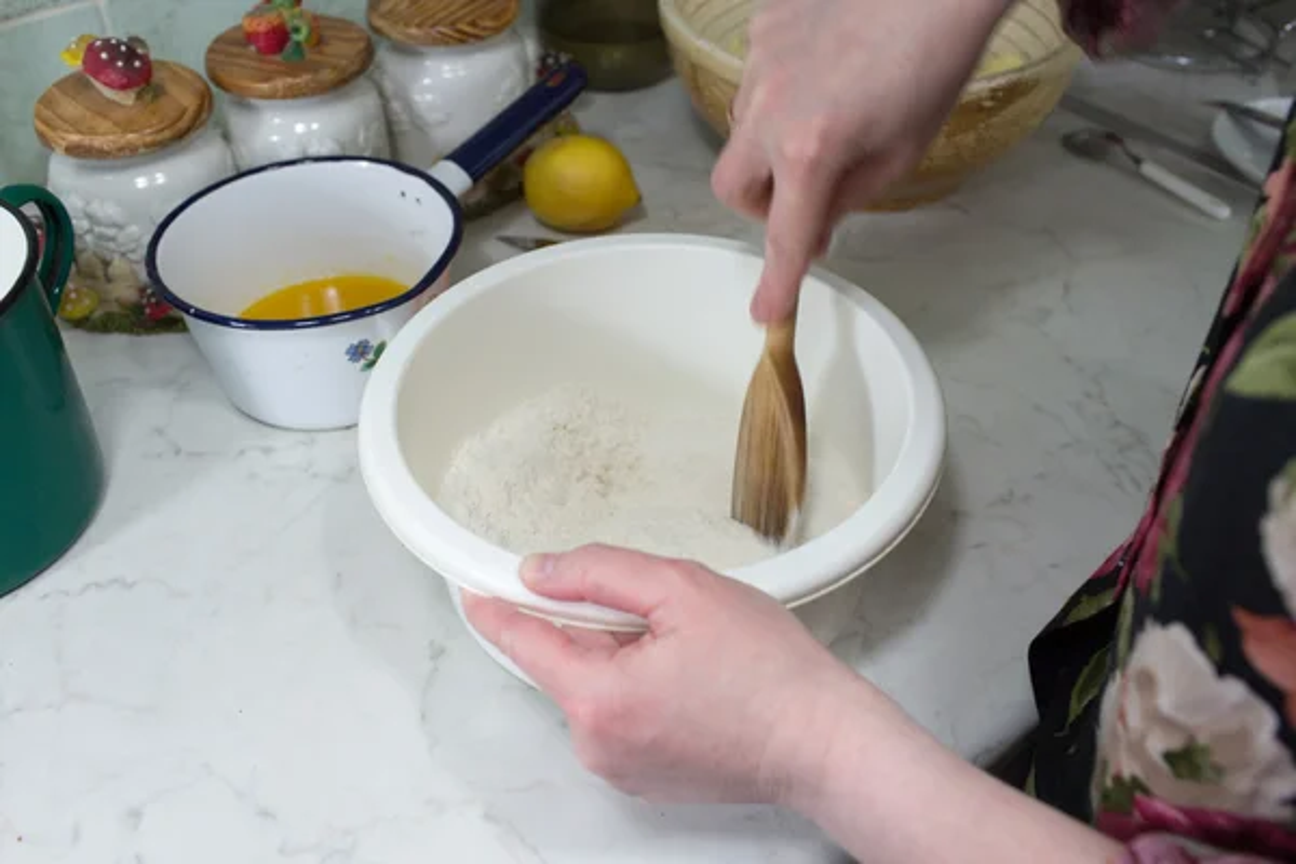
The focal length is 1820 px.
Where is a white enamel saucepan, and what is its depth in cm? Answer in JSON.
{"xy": [325, 243], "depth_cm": 96.9}
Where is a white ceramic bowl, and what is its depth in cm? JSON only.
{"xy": [618, 340], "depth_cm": 91.9}
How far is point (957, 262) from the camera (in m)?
1.029
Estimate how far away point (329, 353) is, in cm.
87.7
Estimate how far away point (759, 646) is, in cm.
66.7
